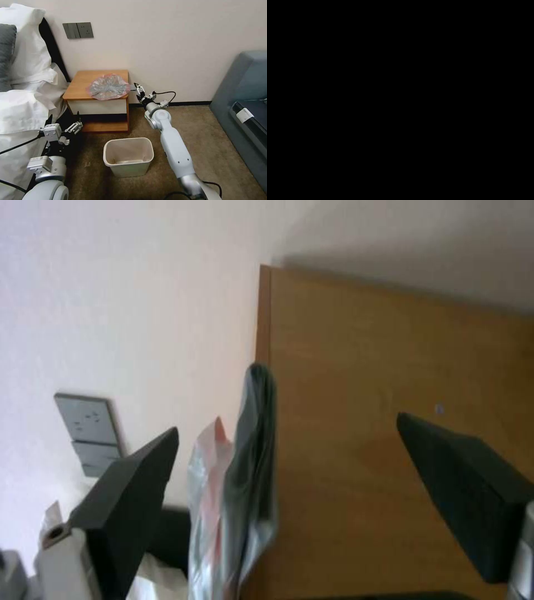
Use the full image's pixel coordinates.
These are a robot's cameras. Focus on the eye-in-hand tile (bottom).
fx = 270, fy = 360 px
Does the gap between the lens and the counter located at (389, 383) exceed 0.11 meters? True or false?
true
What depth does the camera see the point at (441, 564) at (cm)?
about 15.1 centimeters
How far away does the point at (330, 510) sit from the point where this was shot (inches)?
about 6.2 inches
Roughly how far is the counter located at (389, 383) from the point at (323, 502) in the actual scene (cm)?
about 11.8 centimeters
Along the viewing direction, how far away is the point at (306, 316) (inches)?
about 10.7 inches
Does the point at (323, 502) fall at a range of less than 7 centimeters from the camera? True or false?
false
